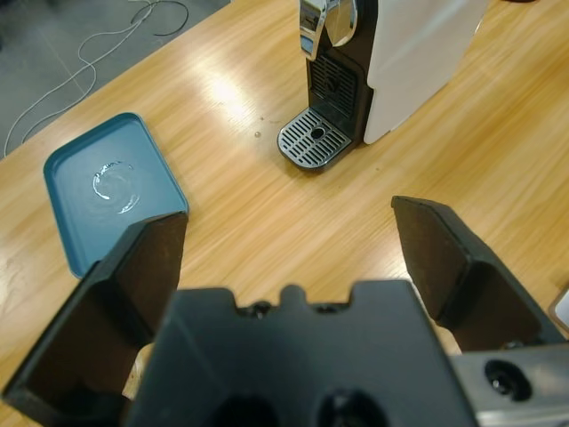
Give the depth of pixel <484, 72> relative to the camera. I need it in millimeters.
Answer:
approximately 387mm
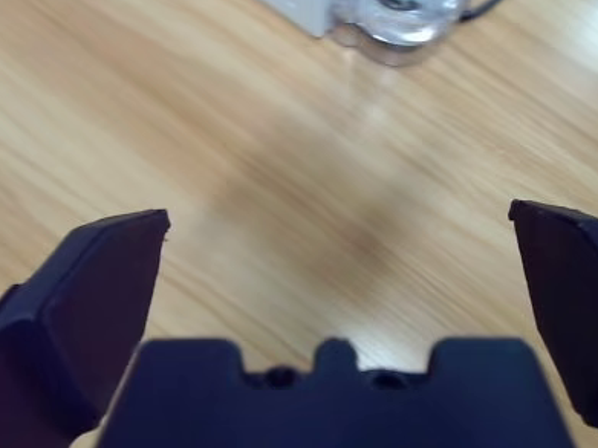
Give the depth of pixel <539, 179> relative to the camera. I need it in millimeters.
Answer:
approximately 281mm
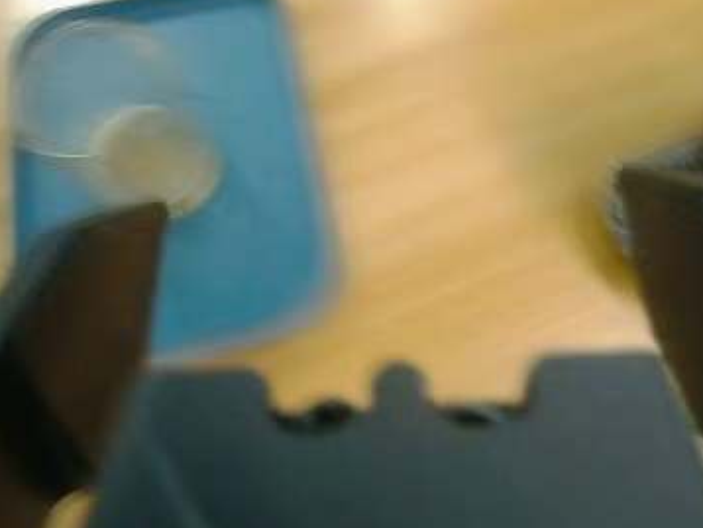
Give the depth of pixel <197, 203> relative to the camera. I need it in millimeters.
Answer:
approximately 331mm
